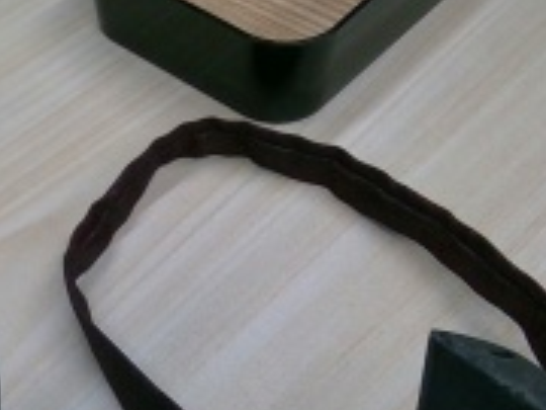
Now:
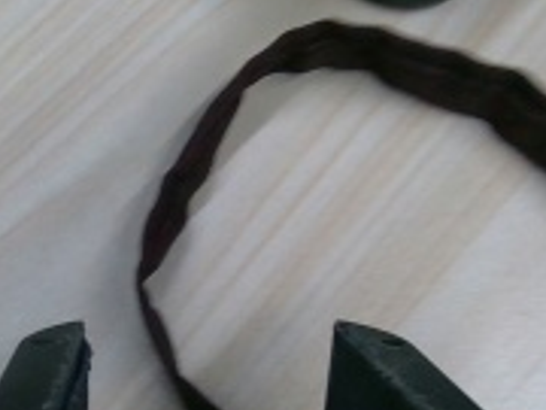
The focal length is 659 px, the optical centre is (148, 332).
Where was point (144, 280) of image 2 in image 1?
[76, 278]
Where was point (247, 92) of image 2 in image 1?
[162, 168]
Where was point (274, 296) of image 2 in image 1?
[169, 290]
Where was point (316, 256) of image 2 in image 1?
[202, 267]
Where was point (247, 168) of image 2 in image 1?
[158, 213]
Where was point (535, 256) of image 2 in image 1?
[361, 270]
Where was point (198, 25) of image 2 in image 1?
[135, 131]
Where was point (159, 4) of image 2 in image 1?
[110, 119]
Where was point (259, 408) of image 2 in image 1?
[151, 362]
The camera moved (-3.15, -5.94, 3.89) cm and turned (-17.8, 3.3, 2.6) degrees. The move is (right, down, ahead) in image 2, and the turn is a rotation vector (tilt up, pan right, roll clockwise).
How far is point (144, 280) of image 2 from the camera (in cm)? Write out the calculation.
Same point in image 1: (76, 278)
Lens distortion: small
Corrected for the turn = (76, 278) rotated by (17.8, -3.3, -2.6) degrees = (22, 62)
Disparity in y = 62 - 280 = -218 px
Pixels from centre = 62 - 332 = -270 px
Depth = (focal length * move down - pixels from centre * move ahead) / disparity = (659 * (-5.94) - (-270) * 3.89) / (-218) = (-3914.46 - (-1050.3)) / (-218) = -2864.16 / (-218) = 13.1 cm
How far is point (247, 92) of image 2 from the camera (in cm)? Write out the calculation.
Same point in image 1: (162, 168)
Lens distortion: small
Corrected for the turn = (162, 168) rotated by (17.8, -3.3, -2.6) degrees = (109, -76)
Disparity in y = -76 - 92 = -168 px
Pixels from centre = -76 - 332 = -408 px
Depth = (focal length * move down - pixels from centre * move ahead) / disparity = (659 * (-5.94) - (-408) * 3.89) / (-168) = (-3914.46 - (-1587.12)) / (-168) = -2327.34 / (-168) = 13.9 cm
